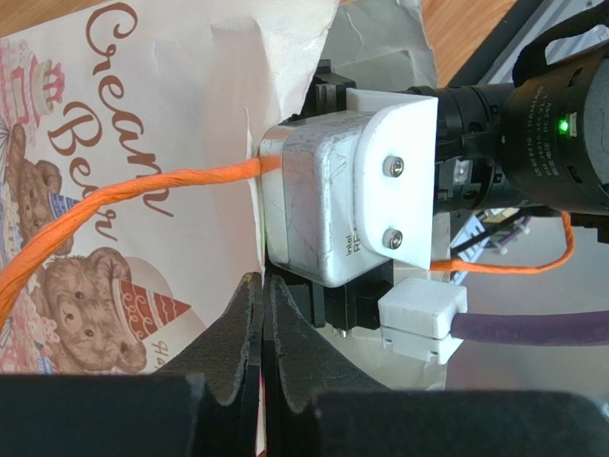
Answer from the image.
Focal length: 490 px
Range to point <528, 260>?
Answer:
618mm
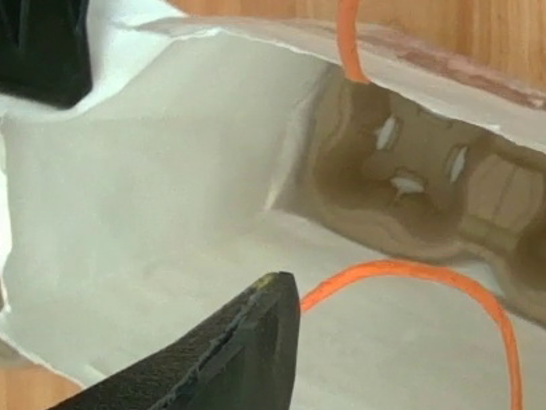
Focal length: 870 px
Range to point <190, 365>?
Answer:
105mm
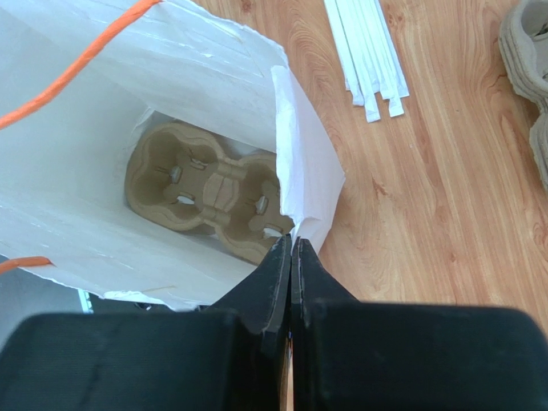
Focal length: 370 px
Range to point <524, 262>?
Answer:
391mm
